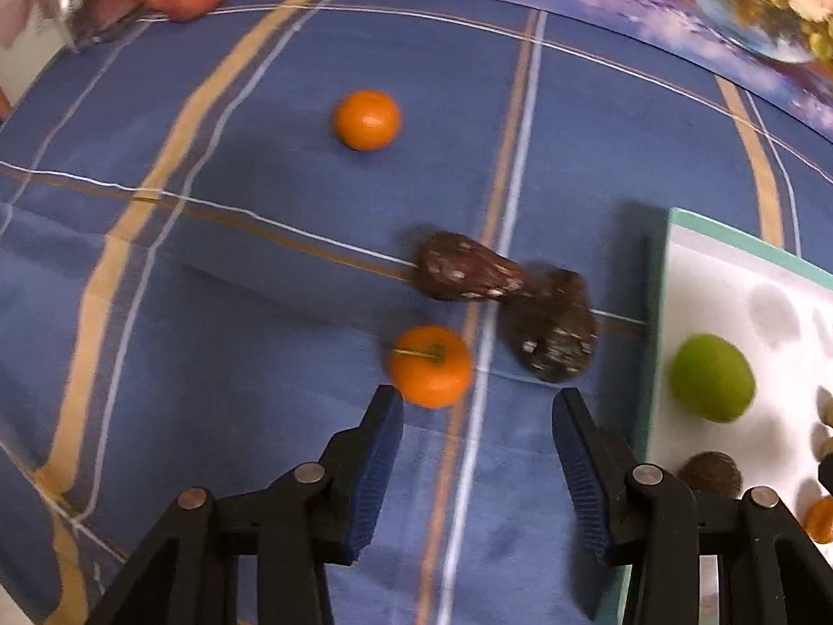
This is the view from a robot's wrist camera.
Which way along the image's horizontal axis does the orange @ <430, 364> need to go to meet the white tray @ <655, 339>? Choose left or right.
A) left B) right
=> B
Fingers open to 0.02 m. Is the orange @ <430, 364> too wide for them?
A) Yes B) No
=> A
